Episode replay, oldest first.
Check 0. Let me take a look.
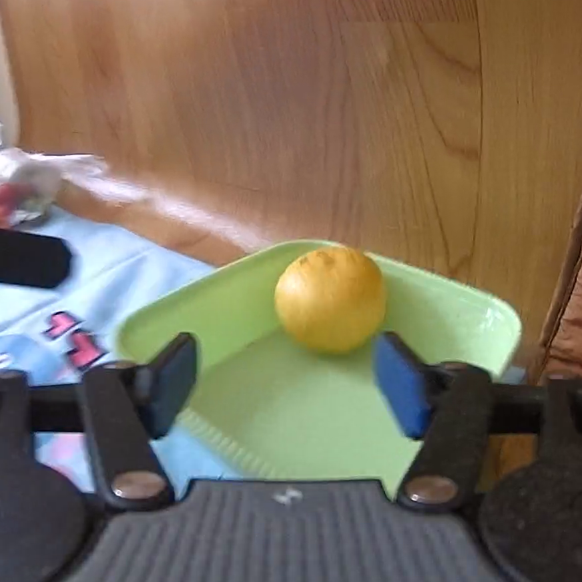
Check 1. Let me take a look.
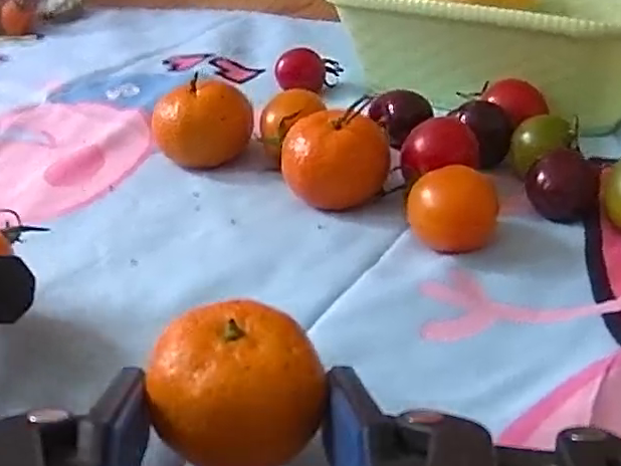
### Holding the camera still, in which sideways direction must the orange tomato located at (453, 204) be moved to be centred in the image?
Left

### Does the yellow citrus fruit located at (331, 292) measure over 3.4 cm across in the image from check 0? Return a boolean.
True

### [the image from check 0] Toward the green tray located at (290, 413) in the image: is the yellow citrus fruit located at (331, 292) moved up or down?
Down

